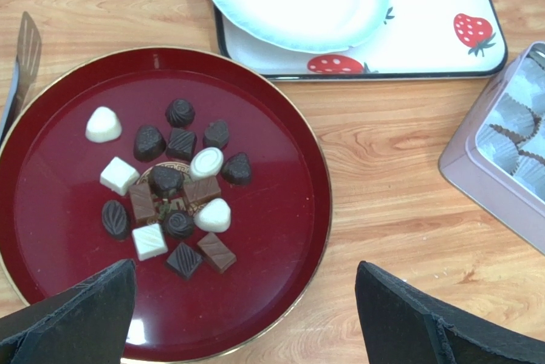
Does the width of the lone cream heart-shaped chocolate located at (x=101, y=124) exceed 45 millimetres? No.
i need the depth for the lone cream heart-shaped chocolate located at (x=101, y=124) 368 millimetres.
